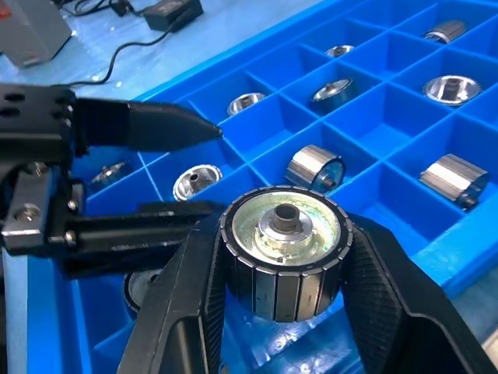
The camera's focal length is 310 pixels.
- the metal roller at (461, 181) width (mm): 28
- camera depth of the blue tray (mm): 219
